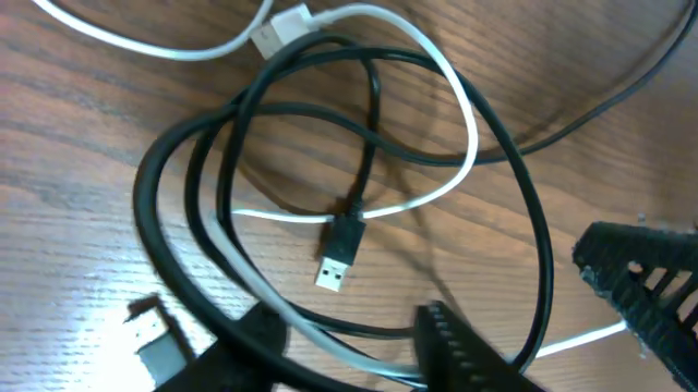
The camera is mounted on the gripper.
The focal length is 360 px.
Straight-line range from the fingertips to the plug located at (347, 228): 7.2 centimetres.
